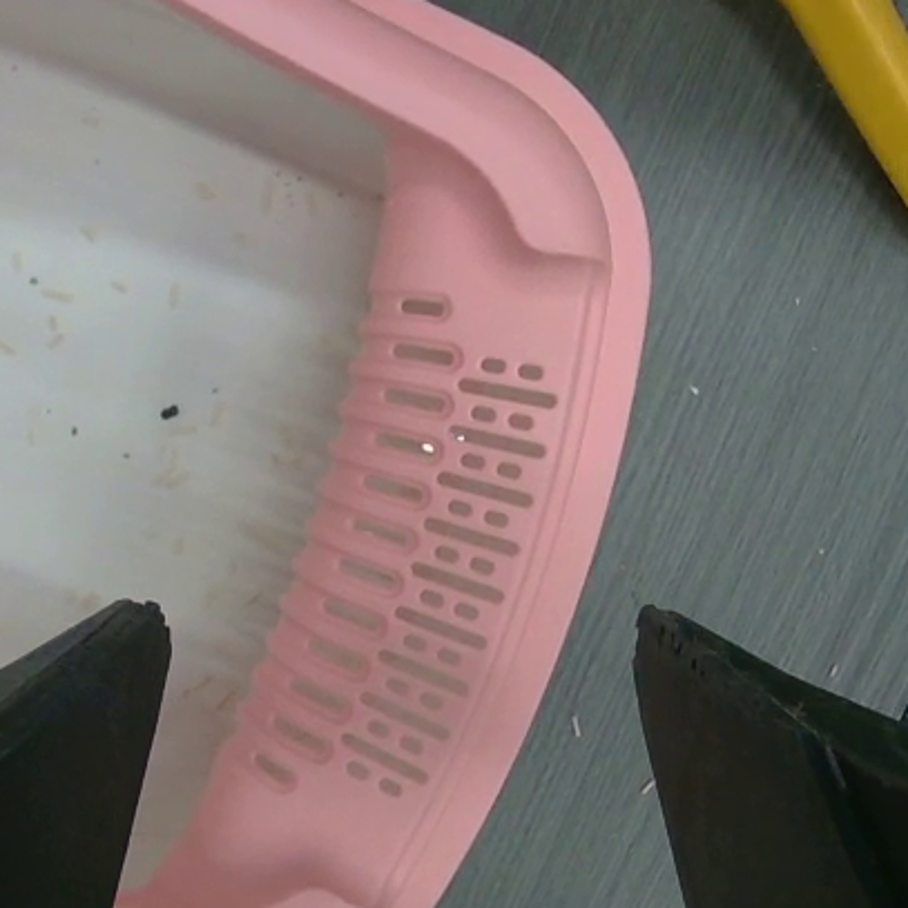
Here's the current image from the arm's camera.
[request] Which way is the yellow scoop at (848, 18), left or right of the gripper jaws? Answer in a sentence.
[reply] To line up with the yellow scoop at (848, 18), the gripper must shift right.
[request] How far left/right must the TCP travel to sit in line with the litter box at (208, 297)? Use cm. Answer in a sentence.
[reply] The sideways correction needed to align the end effector with the litter box at (208, 297) is 6.9 cm left.
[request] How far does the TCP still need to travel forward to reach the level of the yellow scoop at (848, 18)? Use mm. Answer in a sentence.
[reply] Measured along the approach axis, the fingertips are short of the yellow scoop at (848, 18) by 216 mm.
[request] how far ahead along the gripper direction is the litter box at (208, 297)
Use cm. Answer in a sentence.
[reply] Projected onto the approach axis, the distance from the fingertips to the litter box at (208, 297) comes to 17.7 cm.
